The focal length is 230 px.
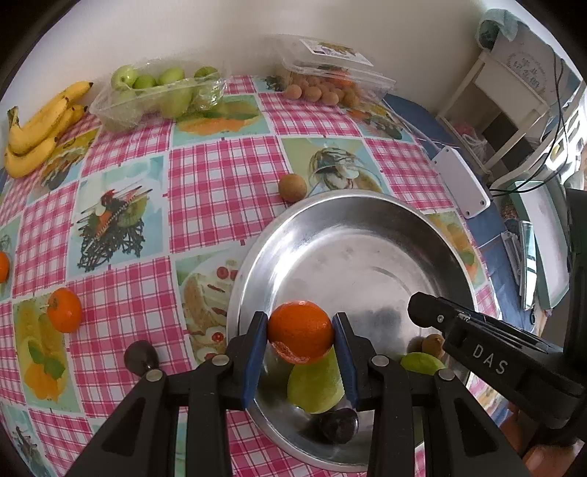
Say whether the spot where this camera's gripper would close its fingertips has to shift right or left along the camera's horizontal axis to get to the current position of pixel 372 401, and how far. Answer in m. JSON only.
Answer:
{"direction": "right", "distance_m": 0.027}

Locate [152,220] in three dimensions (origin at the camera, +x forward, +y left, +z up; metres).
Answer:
(0.170, 0.130, 0.034)

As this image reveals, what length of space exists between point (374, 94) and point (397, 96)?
0.22m

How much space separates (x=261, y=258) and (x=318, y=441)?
14.0cm

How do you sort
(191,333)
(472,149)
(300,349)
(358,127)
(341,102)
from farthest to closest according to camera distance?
(472,149) → (341,102) → (358,127) → (191,333) → (300,349)

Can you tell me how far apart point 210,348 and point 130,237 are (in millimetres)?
120

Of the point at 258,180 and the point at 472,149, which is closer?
the point at 258,180

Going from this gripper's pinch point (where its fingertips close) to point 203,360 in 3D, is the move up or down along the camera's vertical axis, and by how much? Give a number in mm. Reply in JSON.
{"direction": "down", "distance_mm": 39}

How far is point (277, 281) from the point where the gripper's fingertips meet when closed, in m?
0.05

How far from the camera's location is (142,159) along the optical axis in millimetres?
186

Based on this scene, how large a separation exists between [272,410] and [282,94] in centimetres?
39.4

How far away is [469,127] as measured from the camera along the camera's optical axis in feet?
1.31

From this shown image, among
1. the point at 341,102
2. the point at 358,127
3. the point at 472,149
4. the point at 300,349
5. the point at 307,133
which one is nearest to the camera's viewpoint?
the point at 300,349

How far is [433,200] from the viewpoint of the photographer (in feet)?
0.89

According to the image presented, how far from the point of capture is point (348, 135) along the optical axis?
26.8 cm

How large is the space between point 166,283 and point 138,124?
0.22m

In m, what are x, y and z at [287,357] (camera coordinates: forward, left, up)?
(0.115, 0.005, -0.054)

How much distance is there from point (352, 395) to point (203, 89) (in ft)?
0.98

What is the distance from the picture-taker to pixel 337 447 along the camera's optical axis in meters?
0.12

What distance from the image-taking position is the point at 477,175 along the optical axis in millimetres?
365

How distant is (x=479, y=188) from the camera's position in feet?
0.81

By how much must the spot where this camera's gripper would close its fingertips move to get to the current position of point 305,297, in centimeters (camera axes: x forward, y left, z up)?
(4.7, -0.6, 0.4)

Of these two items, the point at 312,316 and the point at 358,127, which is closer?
the point at 312,316

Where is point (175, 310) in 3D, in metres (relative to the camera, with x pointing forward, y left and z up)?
(0.150, 0.092, -0.039)

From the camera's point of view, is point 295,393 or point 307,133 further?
point 307,133

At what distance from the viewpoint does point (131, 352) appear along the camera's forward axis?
116mm

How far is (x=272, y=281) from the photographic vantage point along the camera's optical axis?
167mm
